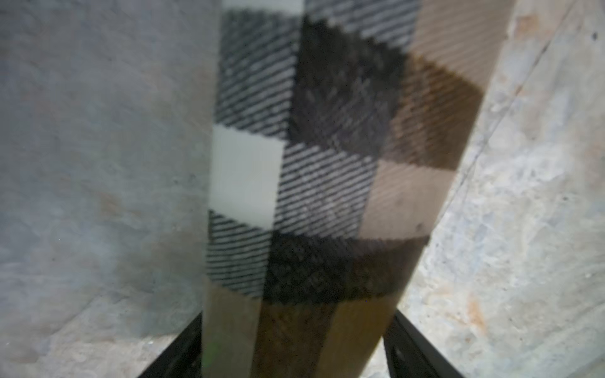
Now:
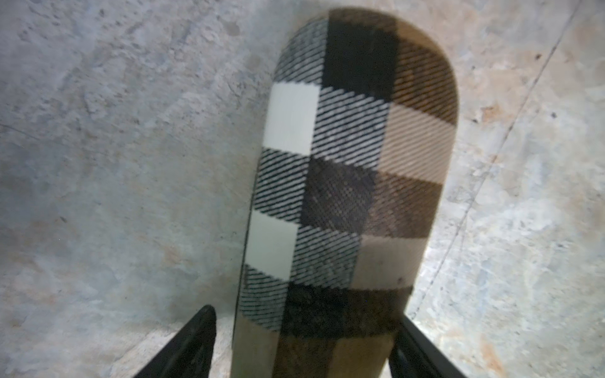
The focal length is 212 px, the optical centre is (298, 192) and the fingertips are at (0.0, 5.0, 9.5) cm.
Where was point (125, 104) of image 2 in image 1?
out of view
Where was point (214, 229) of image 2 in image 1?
[164, 171]
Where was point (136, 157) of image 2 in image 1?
[34, 58]
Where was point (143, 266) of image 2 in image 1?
[71, 218]
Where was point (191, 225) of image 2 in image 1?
[132, 164]
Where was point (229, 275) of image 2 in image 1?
[190, 230]
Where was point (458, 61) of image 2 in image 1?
out of view
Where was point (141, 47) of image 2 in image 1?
out of view
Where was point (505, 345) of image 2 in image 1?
[491, 301]
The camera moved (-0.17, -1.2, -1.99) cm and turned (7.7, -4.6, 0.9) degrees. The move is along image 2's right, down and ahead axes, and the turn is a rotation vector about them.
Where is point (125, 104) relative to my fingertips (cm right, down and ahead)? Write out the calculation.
Same point in image 1: out of view, so can't triangulate
Depth by eye ≈ 8.6 cm
Right of the camera ≈ -7.0 cm
Down from the camera ≈ -3.4 cm
From the fingertips = (right, down, depth) - fingertips = (-7.0, -3.4, 8.6) - (0.0, 5.0, 9.5) = (-7.0, -8.4, -0.9) cm
Between the fingers? no
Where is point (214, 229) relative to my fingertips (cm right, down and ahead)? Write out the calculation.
Same point in image 1: (164, 171)
Lens distortion: small, but non-square pixels can throw off triangulation
Depth by eye ≈ 9.8 cm
Right of the camera = (x - centre x) × depth / focal length = (214 - 298) × 9.8 / 212 = -3.9 cm
Down from the camera = (y - centre y) × depth / focal length = (229 - 192) × 9.8 / 212 = 1.7 cm
From the fingertips = (right, down, depth) - fingertips = (-3.9, 1.7, 9.8) - (0.0, 5.0, 9.5) = (-3.9, -3.3, 0.3) cm
Between the fingers? no
